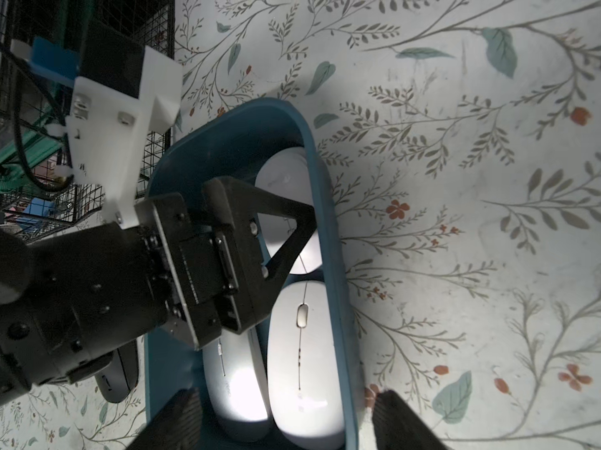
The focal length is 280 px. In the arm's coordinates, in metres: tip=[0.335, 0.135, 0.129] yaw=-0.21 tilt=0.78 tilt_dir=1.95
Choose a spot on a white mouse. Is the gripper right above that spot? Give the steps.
White mouse: pixel (302, 363)
Spot straight below the gripper: (374, 346)
Offset right in the image ≈ -0.043 m
Offset up in the image ≈ -0.010 m
Image right, in the arm's axes = (cos(yaw), sin(yaw)) = (cos(-0.21), sin(-0.21)) = (0.978, -0.208)
Image up, in the arm's axes = (-sin(yaw), cos(yaw)) = (0.208, 0.978)
Move = offset right × image right + offset up × image up = -0.043 × (0.978, -0.208) + (-0.010) × (0.208, 0.978) = (-0.044, -0.001) m
Target = tip + move = (0.335, 0.135) + (-0.044, -0.001) = (0.291, 0.134) m
Distance to move = √((-0.044)² + (-0.001)²) = 0.044 m
Lined up (within 0.02 m)? 0.044 ≥ 0.02, so no
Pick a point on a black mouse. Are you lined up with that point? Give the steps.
Black mouse: pixel (115, 379)
Spot straight below the gripper: (374, 346)
Offset right in the image ≈ -0.279 m
Offset up in the image ≈ -0.054 m
Image right, in the arm's axes = (cos(yaw), sin(yaw)) = (cos(-0.21), sin(-0.21)) = (0.978, -0.208)
Image up, in the arm's axes = (-sin(yaw), cos(yaw)) = (0.208, 0.978)
Move = offset right × image right + offset up × image up = -0.279 × (0.978, -0.208) + (-0.054) × (0.208, 0.978) = (-0.284, 0.005) m
Target = tip + move = (0.335, 0.135) + (-0.284, 0.005) = (0.051, 0.140) m
Distance to move = √((-0.284)² + 0.005²) = 0.284 m
Lined up (within 0.02 m)? 0.284 ≥ 0.02, so no
